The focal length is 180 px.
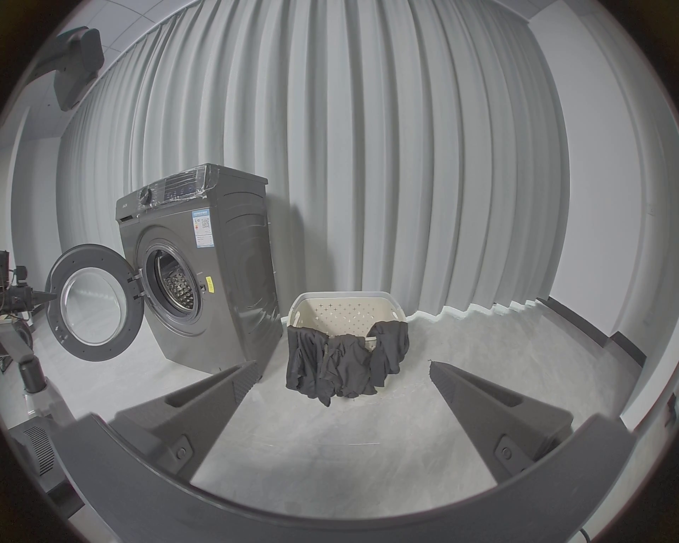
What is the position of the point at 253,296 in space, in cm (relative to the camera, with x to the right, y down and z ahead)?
(-34.8, 10.0, 69.3)

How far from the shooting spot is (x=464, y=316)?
44.46 inches

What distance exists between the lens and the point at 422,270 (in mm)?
1058

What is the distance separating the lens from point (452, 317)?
1134 mm

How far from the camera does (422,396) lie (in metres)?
0.618

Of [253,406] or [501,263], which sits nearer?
[253,406]

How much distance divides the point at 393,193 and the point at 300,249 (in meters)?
0.591

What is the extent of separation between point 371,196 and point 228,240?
73.6cm

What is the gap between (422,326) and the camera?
1.069 meters

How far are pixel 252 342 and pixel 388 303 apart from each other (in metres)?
0.574

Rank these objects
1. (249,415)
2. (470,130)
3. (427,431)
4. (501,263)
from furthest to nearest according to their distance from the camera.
(501,263), (470,130), (249,415), (427,431)

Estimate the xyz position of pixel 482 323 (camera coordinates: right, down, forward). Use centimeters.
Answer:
(96.7, 35.7, 102.7)

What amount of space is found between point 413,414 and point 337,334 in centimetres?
46.4

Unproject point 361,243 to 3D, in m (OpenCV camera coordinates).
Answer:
(0.121, -0.159, 1.030)

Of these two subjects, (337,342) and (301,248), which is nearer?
(337,342)

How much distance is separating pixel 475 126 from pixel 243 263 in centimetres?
141.6

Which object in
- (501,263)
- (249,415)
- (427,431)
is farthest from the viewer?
(501,263)

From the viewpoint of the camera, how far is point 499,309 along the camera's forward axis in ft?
3.686

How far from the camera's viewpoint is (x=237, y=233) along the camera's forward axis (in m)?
0.575

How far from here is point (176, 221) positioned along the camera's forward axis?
1.461 ft

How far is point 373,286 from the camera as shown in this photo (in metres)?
1.089

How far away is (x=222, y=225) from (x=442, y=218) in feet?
3.493

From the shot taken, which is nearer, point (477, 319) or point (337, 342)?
point (337, 342)
